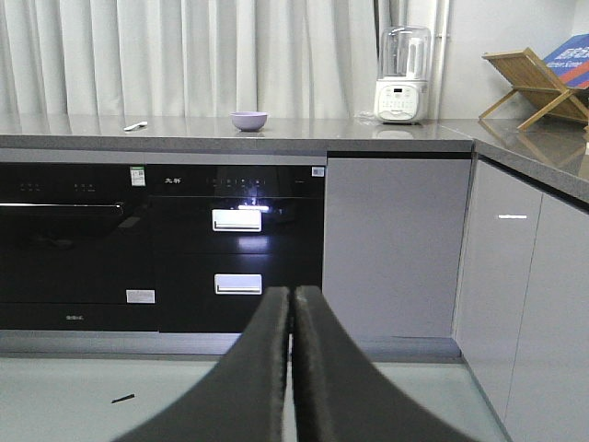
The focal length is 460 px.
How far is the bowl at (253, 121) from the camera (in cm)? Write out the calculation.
True span ≈ 11.5 cm
Edge pixels: (232, 121), (266, 121)
Span in pixels = 266 - 232 = 34 px
Distance from the camera = focal length * true span / span in pixels = 460 * 11.5 / 34 = 155.6 cm
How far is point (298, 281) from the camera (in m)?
1.61
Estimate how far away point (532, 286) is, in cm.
108.3
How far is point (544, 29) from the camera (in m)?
1.90
